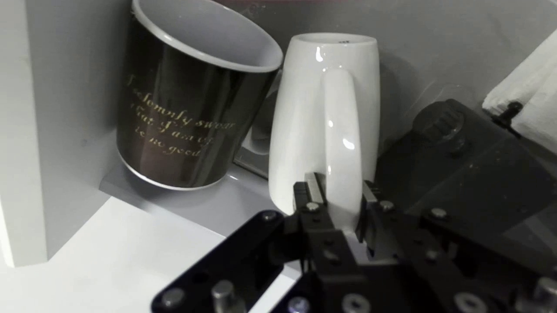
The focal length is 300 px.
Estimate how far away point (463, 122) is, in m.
0.175
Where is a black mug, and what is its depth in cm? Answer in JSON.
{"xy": [203, 60], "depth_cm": 14.1}
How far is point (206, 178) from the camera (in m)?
0.203
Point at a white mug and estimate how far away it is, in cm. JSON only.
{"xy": [341, 129], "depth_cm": 14.0}
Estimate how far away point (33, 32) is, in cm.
11.4
